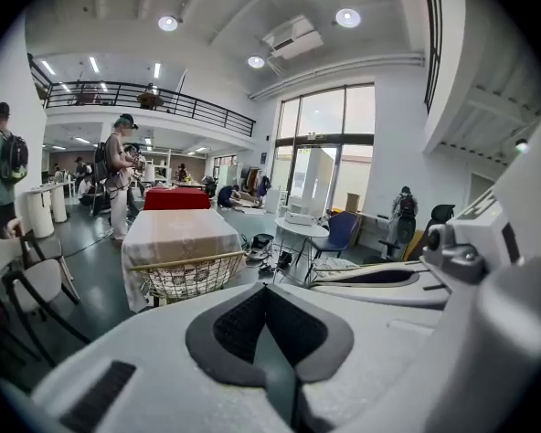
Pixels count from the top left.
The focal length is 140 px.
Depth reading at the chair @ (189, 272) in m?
0.66 m
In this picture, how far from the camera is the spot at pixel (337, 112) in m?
3.35 m
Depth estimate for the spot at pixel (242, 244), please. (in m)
2.06 m
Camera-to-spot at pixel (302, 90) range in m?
3.79 m
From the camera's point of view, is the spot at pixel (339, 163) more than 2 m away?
Yep
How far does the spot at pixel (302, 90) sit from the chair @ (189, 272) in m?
5.89 m
